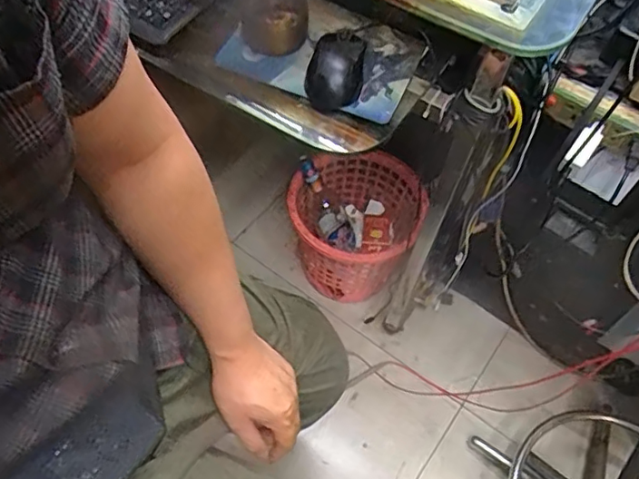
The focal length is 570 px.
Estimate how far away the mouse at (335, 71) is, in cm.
64.7
